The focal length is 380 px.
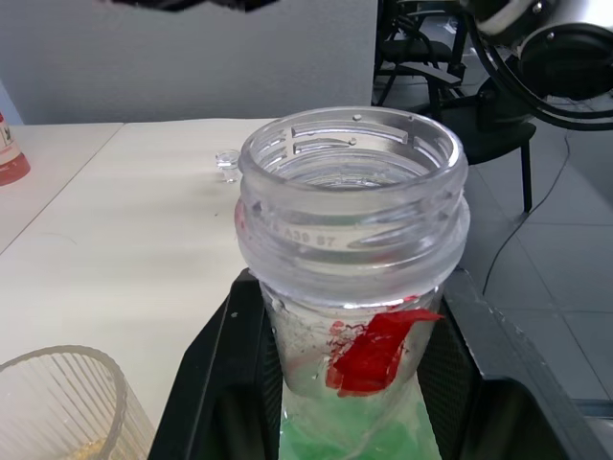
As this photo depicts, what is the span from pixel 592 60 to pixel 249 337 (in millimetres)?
275

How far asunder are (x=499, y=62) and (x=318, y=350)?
264mm

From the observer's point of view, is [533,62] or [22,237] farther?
[22,237]

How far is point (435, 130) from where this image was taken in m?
0.066

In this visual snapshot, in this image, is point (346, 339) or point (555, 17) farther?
point (555, 17)

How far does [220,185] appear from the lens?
1.384 ft

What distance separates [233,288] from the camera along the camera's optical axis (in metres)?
0.072

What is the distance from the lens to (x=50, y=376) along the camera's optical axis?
0.497 ft

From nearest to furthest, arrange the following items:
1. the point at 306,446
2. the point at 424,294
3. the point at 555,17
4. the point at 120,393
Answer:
the point at 424,294 < the point at 306,446 < the point at 120,393 < the point at 555,17

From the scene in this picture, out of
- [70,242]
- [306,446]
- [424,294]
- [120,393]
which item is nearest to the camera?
[424,294]

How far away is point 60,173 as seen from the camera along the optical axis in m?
0.470

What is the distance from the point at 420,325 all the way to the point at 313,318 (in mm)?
18

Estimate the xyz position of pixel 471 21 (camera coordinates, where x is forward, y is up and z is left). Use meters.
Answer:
(0.260, 0.145, -0.114)

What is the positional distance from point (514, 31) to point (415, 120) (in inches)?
9.31

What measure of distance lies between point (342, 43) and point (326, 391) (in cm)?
60.1

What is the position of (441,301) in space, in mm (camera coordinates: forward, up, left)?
(67, -13, -24)

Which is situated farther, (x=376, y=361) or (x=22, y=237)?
(x=22, y=237)

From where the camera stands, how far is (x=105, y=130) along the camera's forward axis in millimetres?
577

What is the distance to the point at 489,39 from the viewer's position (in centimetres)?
25.5

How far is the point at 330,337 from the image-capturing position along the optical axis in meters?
0.062

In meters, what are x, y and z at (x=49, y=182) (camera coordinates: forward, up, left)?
(0.453, 0.058, 0.311)

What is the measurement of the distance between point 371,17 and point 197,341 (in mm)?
598

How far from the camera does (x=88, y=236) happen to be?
1.191ft
